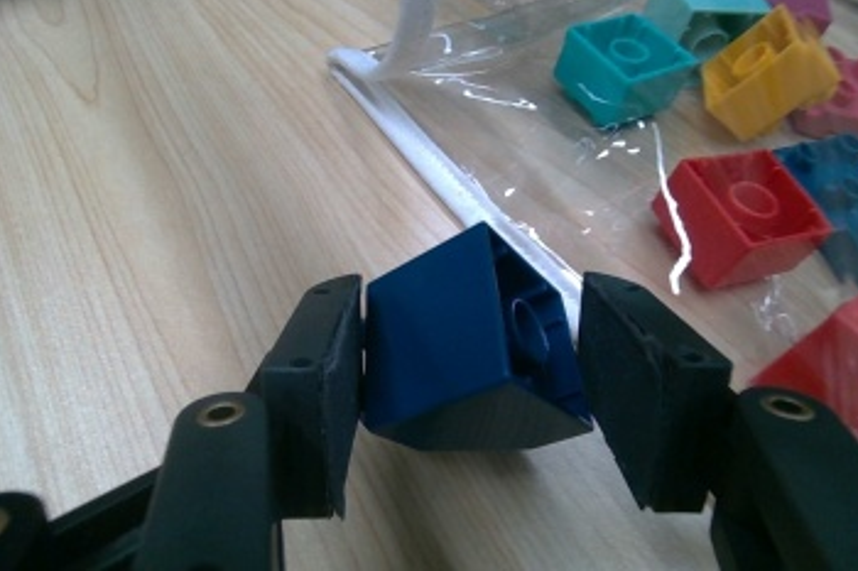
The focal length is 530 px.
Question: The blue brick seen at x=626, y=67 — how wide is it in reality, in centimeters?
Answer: About 4.2 cm.

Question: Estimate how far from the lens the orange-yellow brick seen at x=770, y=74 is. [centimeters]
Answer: About 16.8 cm.

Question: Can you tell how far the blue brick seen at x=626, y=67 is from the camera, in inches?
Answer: About 6.8 in.

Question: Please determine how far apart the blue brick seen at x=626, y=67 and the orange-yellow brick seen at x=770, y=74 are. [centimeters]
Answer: About 4.5 cm.

